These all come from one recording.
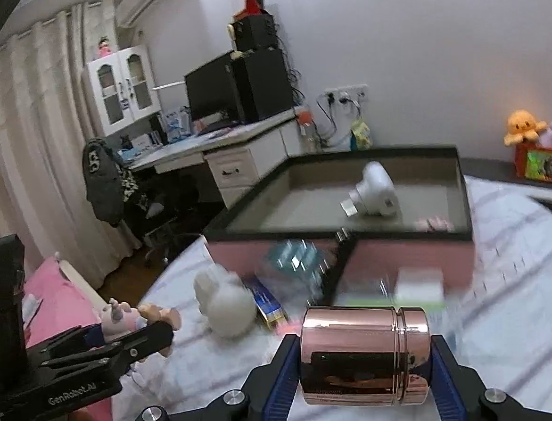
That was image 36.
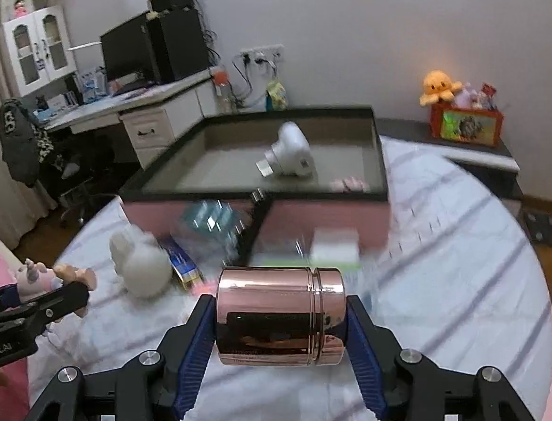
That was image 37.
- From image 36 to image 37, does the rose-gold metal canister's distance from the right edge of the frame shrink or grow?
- grow
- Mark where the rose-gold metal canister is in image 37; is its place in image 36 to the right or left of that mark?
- right
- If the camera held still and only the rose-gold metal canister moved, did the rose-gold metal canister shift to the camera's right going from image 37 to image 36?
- yes
